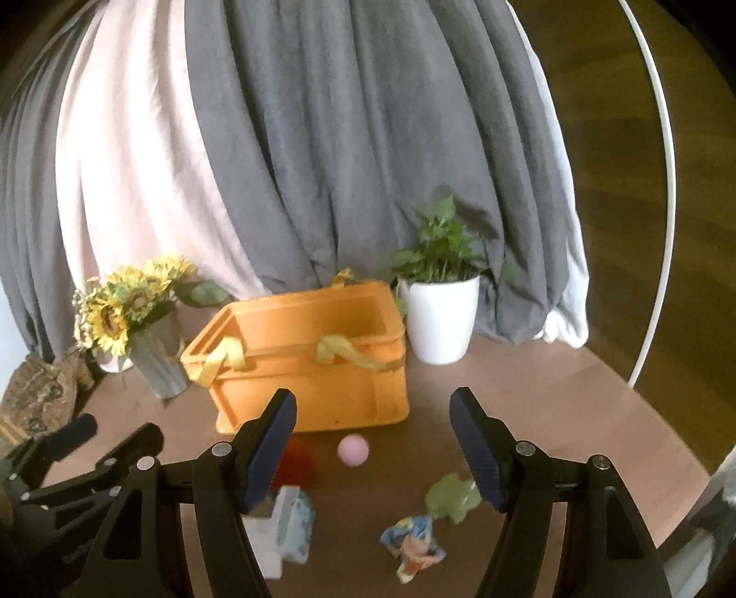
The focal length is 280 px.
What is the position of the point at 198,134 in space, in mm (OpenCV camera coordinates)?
(-376, -392, 433)

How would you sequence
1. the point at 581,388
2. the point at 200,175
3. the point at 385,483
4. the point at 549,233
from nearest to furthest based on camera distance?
1. the point at 385,483
2. the point at 581,388
3. the point at 549,233
4. the point at 200,175

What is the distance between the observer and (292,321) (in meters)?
0.474

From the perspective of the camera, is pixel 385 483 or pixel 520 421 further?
pixel 520 421

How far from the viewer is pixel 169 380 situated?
0.436 metres

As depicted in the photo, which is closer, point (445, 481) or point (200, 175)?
point (445, 481)

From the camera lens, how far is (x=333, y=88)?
1.184 feet

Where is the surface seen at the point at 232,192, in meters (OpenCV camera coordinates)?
(-0.280, -0.245, 0.478)

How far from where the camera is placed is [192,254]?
0.485m

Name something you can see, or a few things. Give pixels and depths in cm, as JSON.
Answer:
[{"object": "pink ball", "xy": [353, 451], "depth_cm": 30.0}]

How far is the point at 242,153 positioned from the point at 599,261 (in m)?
0.667

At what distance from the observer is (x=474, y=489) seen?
0.728 ft

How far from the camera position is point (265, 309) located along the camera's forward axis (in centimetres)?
46.3

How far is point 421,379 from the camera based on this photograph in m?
0.452

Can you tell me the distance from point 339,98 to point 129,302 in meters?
0.473

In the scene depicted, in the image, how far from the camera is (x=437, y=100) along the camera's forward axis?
1.202 ft

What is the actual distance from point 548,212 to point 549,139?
13.3 centimetres

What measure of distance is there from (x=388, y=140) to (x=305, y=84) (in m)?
0.206
